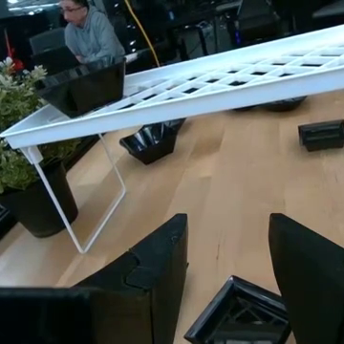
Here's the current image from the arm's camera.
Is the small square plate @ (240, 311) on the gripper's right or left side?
right
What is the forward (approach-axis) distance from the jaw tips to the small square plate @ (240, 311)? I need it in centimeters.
8.7
